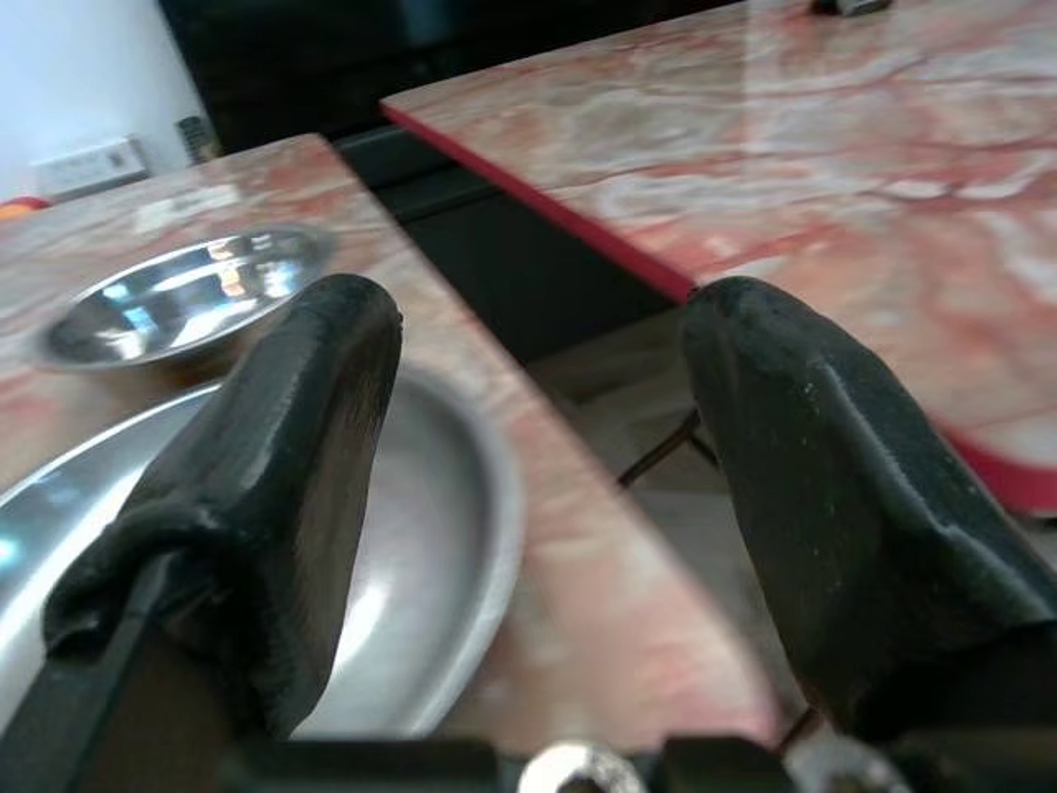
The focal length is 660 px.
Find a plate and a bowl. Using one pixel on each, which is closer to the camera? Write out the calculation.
Plate: pixel (413, 514), depth ≈ 21.9 cm
Bowl: pixel (184, 298), depth ≈ 35.2 cm
Depths: 21.9 < 35.2
Closer: plate
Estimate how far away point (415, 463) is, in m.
0.23
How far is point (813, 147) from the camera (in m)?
0.41
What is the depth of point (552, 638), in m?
0.18
